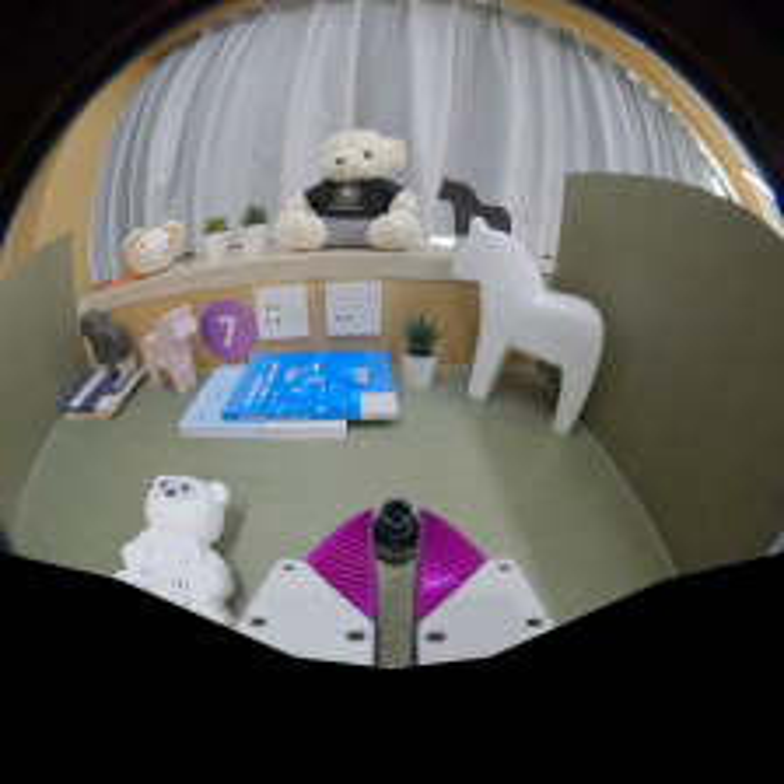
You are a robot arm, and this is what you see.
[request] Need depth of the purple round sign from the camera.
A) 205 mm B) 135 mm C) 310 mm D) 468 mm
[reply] D)
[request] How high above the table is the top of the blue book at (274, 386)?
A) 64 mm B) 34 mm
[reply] B)
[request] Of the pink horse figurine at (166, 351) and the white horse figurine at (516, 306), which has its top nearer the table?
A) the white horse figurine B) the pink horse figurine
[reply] B)
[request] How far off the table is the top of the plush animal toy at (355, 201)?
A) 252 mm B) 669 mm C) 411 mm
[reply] C)
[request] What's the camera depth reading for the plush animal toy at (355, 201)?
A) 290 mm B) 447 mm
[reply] B)
